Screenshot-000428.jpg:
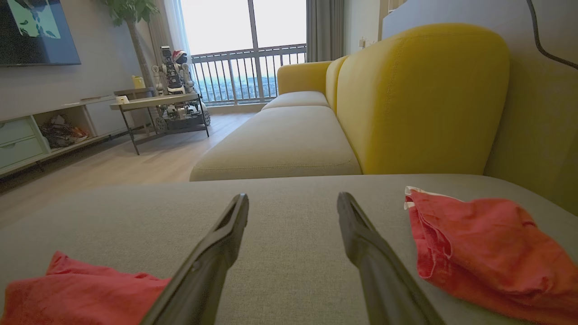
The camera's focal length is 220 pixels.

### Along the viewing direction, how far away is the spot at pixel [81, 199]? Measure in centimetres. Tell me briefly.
The camera is 49.9cm from the spot at pixel [81, 199].

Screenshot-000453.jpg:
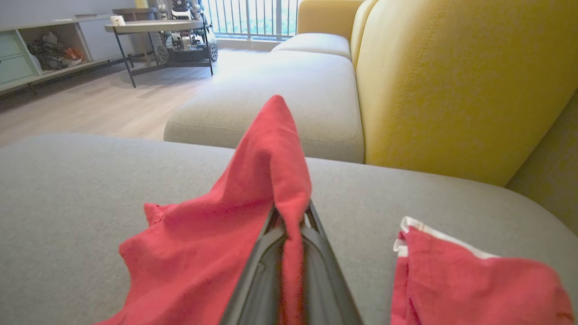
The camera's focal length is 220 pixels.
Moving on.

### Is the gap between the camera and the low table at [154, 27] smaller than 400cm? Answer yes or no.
yes

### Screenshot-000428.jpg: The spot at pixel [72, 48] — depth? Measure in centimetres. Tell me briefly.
Roughly 215.2cm from the viewpoint.

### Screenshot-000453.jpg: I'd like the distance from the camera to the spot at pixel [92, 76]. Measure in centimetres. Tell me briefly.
Roughly 216.6cm from the viewpoint.

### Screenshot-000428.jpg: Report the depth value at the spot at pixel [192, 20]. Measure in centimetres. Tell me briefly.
The spot at pixel [192, 20] sits about 362.7cm away.

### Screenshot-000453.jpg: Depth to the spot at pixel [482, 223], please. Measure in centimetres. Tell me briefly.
Looks like 29.7cm.

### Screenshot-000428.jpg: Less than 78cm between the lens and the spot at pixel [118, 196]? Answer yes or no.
yes

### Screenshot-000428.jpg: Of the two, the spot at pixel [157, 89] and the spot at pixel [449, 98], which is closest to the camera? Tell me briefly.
Pretty sure it's the spot at pixel [449, 98].

